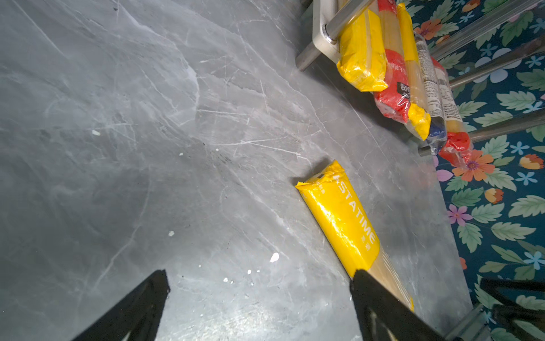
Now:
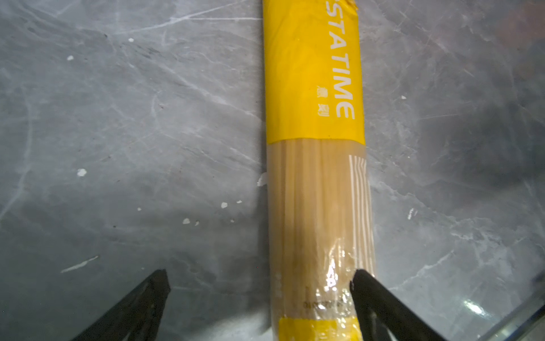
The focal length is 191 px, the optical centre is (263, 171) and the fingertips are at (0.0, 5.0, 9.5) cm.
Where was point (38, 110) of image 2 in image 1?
[155, 185]
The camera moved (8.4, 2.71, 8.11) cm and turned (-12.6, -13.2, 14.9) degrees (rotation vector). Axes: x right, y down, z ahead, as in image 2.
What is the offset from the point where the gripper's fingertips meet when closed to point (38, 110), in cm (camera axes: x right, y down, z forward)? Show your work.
Match in image 1: (155, 185)
Lens distortion: small
With the camera's turn undone = (155, 185) rotated by (12.6, 13.2, -14.9) degrees = (208, 163)
Disparity in x = 208 - 38 = 170 px
Pixels from centre = 208 - 263 = -55 px
Depth = (focal length * move right - pixels from centre * move ahead) / disparity = (191 * 8.4 - (-55) * 8.11) / 170 = (1604.4 - (-446.05)) / 170 = 2050.45 / 170 = 12.1 cm
Right of the camera ~ -14.3 cm
Down from the camera ~ -3.7 cm
Offset = (right, down, depth) - fingertips = (-14.3, -3.7, 12.1) - (0.0, 5.0, 9.5) = (-14.3, -8.7, 2.6) cm
If I closed now, would that point be between the fingertips? no
